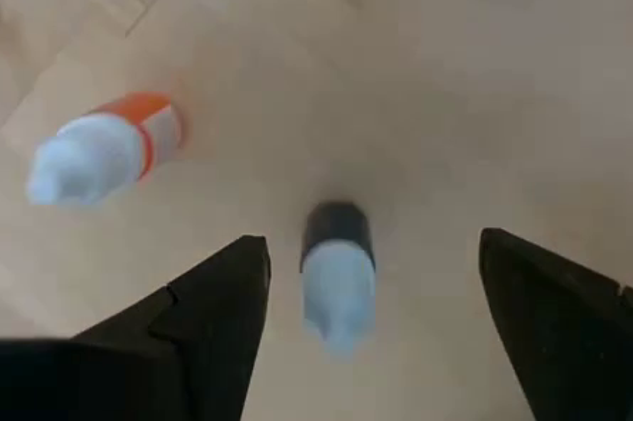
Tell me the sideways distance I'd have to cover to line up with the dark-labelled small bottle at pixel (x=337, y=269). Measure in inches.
Roughly 0.4 inches to the left.

